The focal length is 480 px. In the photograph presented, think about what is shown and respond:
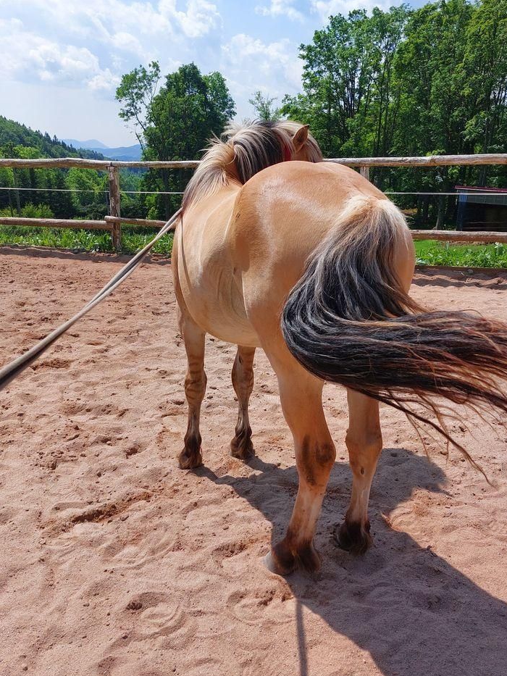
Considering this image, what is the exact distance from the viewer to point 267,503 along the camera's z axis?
263 centimetres

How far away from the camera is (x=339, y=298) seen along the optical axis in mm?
1530

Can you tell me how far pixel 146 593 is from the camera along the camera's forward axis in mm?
2032

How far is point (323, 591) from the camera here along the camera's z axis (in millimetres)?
2011

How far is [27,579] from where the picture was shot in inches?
83.6

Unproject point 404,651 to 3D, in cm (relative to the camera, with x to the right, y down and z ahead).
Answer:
(54, 112, 172)

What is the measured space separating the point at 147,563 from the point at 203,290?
4.21ft

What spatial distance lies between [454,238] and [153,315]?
195 inches

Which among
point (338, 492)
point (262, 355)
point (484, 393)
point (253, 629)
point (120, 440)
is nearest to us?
point (484, 393)

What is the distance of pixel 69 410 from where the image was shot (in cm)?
359

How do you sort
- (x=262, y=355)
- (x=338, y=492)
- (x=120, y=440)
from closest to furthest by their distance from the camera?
(x=338, y=492) < (x=120, y=440) < (x=262, y=355)

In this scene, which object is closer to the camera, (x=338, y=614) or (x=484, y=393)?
(x=484, y=393)

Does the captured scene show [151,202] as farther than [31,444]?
Yes

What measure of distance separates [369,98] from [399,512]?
116ft

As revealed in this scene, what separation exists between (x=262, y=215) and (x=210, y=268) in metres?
0.45

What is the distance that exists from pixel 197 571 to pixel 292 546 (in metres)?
0.44

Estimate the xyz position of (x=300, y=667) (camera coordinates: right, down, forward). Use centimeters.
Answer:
(16, 114, 167)

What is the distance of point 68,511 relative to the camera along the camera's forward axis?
2560mm

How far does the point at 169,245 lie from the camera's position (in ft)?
31.3

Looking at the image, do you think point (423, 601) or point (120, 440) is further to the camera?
point (120, 440)

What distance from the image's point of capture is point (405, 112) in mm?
29802

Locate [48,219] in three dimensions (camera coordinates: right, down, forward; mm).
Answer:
(-4167, -2409, 10009)

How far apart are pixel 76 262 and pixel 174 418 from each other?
6368 mm
